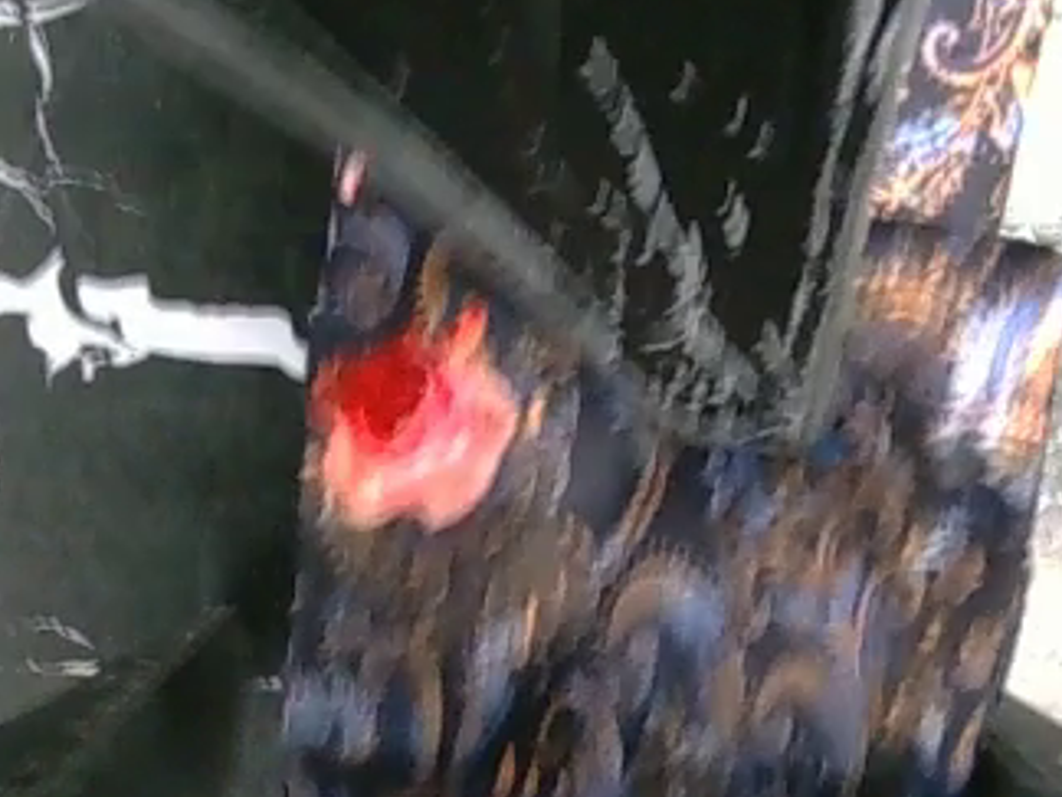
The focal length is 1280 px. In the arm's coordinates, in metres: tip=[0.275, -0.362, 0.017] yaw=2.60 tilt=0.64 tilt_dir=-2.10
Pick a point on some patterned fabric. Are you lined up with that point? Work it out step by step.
Patterned fabric: at (614, 660)
Where the gripper would land if lowered vertically: (555, 656)
Error right in the image ≈ 0.006 m
Error up in the image ≈ 0.017 m
Image right, in the arm's axes = (cos(yaw), sin(yaw)) = (cos(2.60), sin(2.60)) = (-0.857, 0.516)
Image up, in the arm's axes = (-sin(yaw), cos(yaw)) = (-0.516, -0.857)
Move = error right × image right + error up × image up = 0.006 × (-0.857, 0.516) + 0.017 × (-0.516, -0.857) = (-0.014, -0.011) m
Goal = tip + move = (0.275, -0.362) + (-0.014, -0.011) = (0.261, -0.373) m
Distance to move = √((-0.014)² + (-0.011)²) = 0.018 m
Lined up (within 0.02 m)? 0.018 < 0.02, so yes
